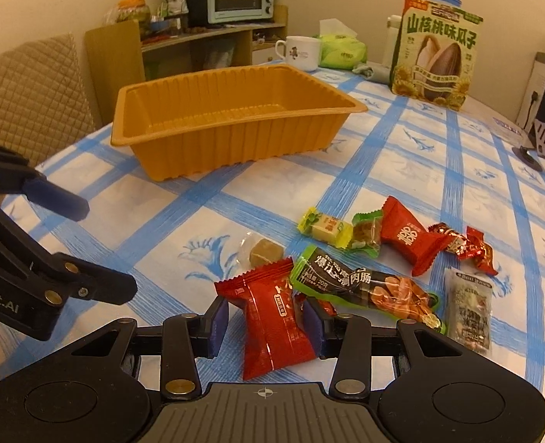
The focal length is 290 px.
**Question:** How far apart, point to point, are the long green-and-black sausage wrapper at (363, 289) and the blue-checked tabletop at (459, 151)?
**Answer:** 36.5 cm

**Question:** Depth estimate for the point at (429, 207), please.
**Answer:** 27.8 cm

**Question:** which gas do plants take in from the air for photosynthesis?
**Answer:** carbon dioxide

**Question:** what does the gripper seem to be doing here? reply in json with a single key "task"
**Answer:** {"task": "picking up a small wrapped item from a pile on the table"}

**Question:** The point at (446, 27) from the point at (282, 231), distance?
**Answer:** 57.9 cm

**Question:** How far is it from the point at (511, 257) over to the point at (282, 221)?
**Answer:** 24.9 cm

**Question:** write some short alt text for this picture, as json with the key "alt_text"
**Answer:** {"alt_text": "black gripper around a red packet, with colourful wrapped snacks and an orange-brown container nearby"}

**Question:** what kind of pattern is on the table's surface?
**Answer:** blue and white checks

